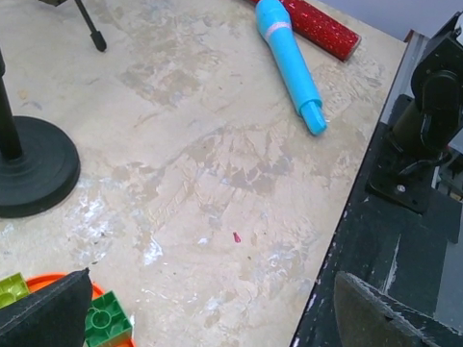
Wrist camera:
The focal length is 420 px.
- gripper tip distance to the round-base stand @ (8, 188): 27.4 cm
- the green toy brick @ (8, 290) left/right from fingers: 15.3 cm left
- the green toy brick @ (8, 290) ahead of fingertips along the approach axis: 7.3 cm
